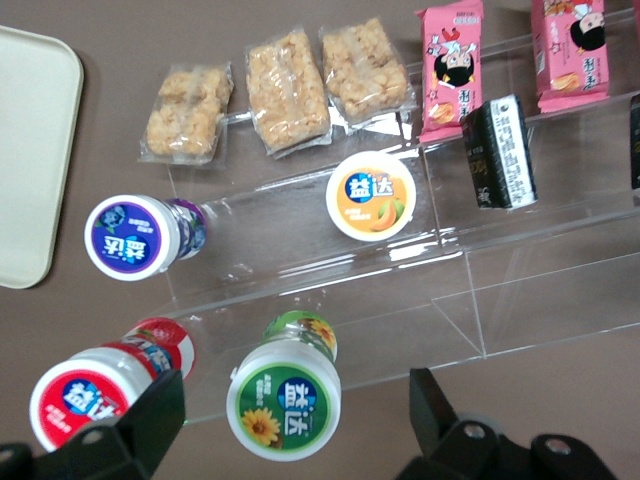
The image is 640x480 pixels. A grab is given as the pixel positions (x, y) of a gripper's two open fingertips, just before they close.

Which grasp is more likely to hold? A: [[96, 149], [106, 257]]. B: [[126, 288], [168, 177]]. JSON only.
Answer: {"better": "B", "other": "slips"}

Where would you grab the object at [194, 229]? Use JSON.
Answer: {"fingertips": [[140, 181], [158, 288]]}

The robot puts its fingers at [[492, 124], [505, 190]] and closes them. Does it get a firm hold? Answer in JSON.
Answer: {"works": false, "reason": "too_narrow"}

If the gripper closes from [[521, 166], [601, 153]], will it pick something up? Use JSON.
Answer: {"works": false, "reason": "finger_hits_object"}

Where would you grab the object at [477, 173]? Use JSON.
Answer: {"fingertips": [[450, 160], [533, 141]]}

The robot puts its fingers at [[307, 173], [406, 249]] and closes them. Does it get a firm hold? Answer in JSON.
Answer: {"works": true}

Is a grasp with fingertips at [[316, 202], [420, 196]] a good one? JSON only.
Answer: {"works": true}

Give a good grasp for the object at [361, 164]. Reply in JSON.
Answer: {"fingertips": [[347, 145], [387, 249]]}

